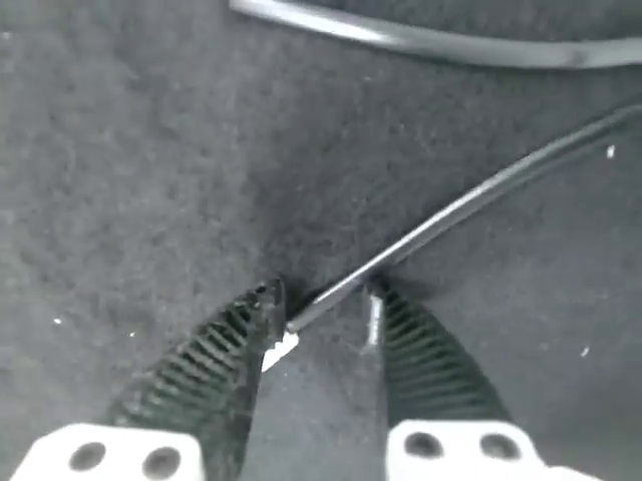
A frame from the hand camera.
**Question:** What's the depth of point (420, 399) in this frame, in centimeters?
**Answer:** ~8.8 centimeters

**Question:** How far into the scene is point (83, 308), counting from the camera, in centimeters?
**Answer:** ~13.6 centimeters

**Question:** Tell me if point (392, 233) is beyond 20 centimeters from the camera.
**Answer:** no

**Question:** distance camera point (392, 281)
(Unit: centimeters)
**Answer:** ~12.8 centimeters

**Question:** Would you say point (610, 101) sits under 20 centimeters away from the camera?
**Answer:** yes

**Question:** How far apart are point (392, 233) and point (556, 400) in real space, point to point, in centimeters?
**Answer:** ~8.1 centimeters

